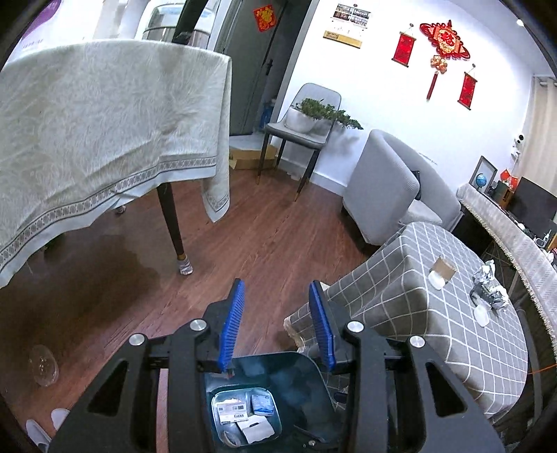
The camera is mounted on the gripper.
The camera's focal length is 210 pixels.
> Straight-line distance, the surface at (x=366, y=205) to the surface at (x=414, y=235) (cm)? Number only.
84.6
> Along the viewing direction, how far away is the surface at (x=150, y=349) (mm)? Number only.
64
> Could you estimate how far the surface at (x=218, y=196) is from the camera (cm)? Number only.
54.6
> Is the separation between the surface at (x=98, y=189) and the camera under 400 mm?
yes
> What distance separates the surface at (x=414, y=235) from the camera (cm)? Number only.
35.5
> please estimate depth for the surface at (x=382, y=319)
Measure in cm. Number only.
28.0
